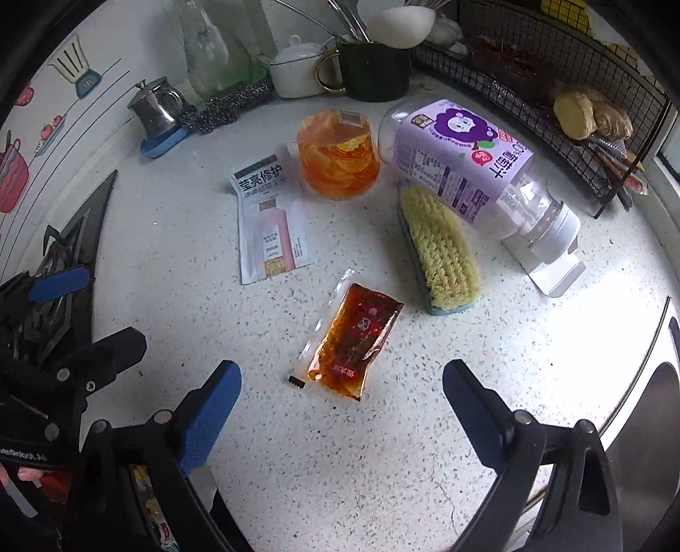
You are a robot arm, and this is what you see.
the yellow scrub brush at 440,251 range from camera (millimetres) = 147
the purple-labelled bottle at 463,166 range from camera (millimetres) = 112
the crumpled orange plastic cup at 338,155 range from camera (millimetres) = 158
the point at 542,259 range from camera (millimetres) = 120
